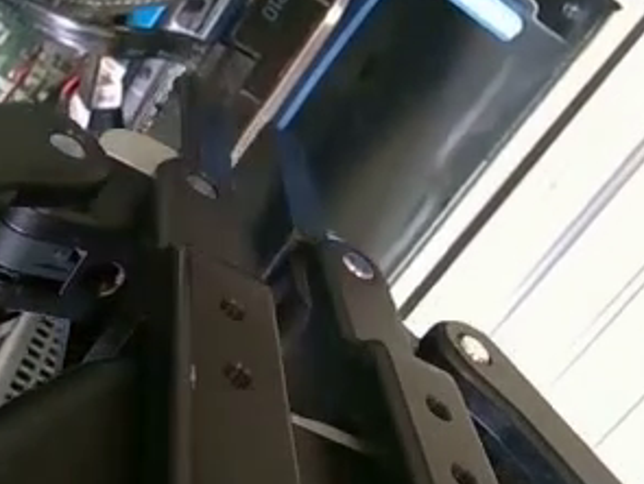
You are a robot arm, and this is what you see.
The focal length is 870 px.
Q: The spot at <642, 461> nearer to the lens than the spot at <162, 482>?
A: Nope.
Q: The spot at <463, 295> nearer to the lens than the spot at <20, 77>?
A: Nope.
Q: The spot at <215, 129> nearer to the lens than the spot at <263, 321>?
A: Nope.
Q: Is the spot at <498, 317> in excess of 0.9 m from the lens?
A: Nope.
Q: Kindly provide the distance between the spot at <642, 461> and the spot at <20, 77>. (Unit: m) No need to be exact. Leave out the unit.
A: 0.33
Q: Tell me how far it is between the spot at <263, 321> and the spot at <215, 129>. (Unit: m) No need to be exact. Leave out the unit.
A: 0.05
